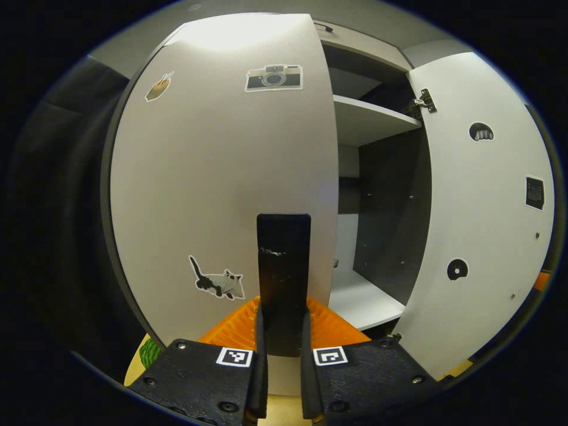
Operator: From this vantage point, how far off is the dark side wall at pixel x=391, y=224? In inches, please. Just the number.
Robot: 15.6
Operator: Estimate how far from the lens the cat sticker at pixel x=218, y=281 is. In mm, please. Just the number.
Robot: 164
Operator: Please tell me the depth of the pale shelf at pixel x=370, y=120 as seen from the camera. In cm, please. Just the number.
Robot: 30.2
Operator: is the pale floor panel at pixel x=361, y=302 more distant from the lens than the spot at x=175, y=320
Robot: yes
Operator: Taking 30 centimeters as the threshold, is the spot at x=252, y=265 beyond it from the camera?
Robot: no
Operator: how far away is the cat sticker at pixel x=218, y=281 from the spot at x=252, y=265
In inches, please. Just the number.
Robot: 1.7
